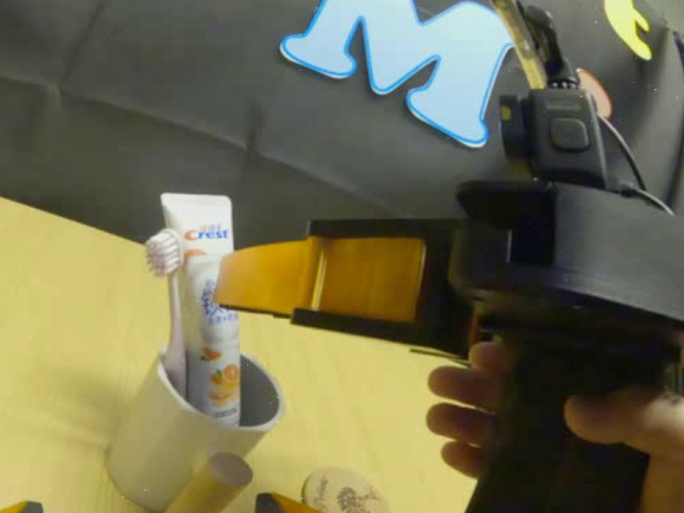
Is the camera more than 40 in away from pixel (265, 161)?
=> No.
What's the extra depth of pixel (330, 57) beyond pixel (21, 400)? Answer in a sentence.
=> Along the optical axis, pixel (330, 57) is offset behind pixel (21, 400) by 15.1 in.
what is distance of the toothbrush at (165, 254) to the camera
Answer in a sentence.
=> The toothbrush at (165, 254) is at a depth of 7.5 in.
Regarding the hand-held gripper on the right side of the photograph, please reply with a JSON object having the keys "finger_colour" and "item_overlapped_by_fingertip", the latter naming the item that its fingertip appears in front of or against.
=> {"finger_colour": "orange", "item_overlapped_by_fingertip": "toothpaste tube"}
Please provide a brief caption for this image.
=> Hand-held gripper beside toiletries in a cup
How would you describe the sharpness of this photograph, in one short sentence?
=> The photograph is somewhat soft and lacks fine detail.
Which object, the cup at (176, 442) or the coaster at (347, 501), has more distance to the camera? Answer in a sentence.
=> Of the cup at (176, 442) and the coaster at (347, 501), the more distant from the viewpoint is the coaster.
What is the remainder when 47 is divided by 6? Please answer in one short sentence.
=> The remainder is 5.
